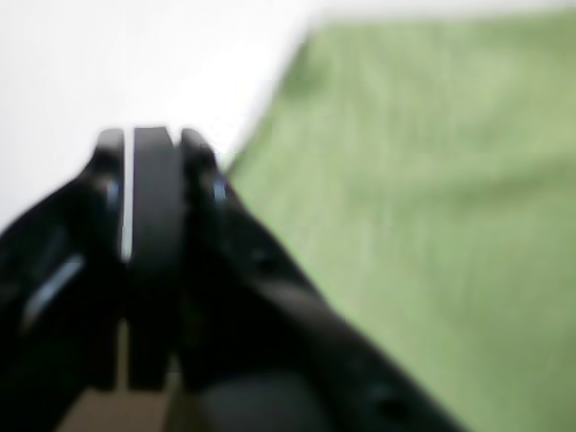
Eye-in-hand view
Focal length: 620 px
Point (508, 296) sits 367 mm from the camera.
The estimated distance from point (510, 248) to point (377, 41) is 142 mm.
Point (511, 350) and point (276, 104) are 178 mm apart.
The real-world distance between point (44, 145) and point (508, 296) is approximately 259 mm.
Relative to the camera, point (44, 145) sits at a depth of 306 mm.
The depth of point (510, 248) is 377 mm.
